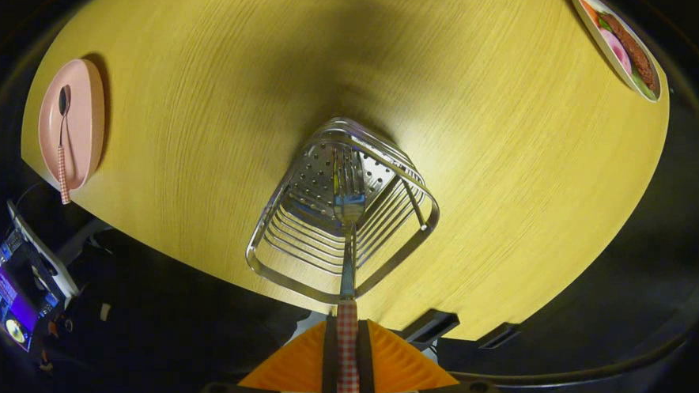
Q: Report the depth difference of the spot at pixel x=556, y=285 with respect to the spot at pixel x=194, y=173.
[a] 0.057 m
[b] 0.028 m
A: [a] 0.057 m
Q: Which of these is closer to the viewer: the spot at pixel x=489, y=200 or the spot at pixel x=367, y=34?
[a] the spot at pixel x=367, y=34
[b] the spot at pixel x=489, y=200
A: [a] the spot at pixel x=367, y=34
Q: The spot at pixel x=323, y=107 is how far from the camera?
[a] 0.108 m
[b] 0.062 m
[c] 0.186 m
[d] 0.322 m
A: [c] 0.186 m
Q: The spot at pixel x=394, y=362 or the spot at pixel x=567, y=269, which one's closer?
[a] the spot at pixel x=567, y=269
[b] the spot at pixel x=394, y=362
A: [b] the spot at pixel x=394, y=362
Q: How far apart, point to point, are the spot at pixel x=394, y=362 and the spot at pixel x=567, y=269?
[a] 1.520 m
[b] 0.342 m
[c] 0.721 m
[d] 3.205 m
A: [b] 0.342 m
